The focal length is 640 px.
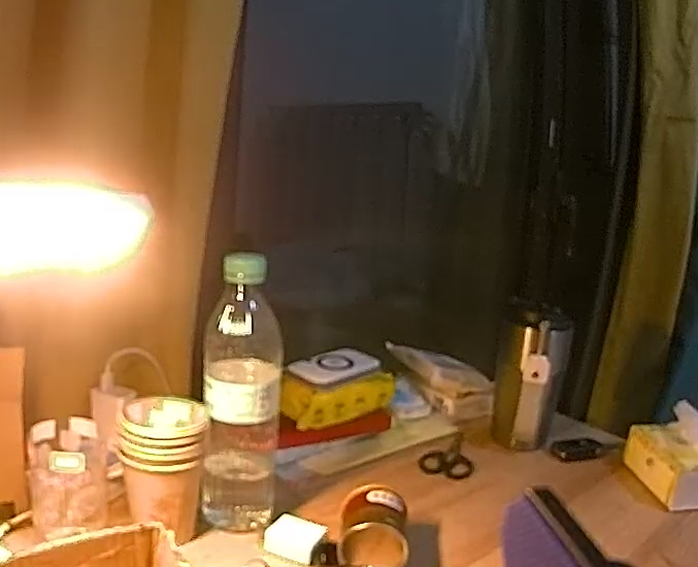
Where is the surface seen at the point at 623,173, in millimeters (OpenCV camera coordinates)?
(595, -236, 1263)

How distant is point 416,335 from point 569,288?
1.456 ft

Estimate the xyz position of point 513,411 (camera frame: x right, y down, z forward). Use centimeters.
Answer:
(19.1, 14.2, 69.9)

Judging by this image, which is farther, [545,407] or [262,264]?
[545,407]

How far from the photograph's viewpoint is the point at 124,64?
1.772ft

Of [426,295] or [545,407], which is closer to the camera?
[545,407]

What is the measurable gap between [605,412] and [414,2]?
3.003 ft

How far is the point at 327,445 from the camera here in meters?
0.68

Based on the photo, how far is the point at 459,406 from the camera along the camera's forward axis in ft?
2.55

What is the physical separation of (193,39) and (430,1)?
2.018ft

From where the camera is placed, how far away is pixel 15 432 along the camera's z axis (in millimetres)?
440

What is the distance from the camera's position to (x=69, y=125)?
1.686 ft

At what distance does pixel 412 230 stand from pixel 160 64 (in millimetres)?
614

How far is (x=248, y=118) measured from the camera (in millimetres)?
771

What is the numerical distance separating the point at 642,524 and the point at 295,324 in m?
0.53

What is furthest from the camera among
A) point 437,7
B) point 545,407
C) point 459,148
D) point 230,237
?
point 459,148

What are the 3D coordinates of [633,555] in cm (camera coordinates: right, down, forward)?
(27.1, 23.8, 50.4)

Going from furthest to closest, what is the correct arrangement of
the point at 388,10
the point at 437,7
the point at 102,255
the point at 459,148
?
1. the point at 459,148
2. the point at 437,7
3. the point at 388,10
4. the point at 102,255

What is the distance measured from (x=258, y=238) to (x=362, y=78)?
0.30m

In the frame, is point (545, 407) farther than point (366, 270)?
No

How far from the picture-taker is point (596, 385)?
1.32 m

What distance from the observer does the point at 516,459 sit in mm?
692

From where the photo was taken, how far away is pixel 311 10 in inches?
32.33
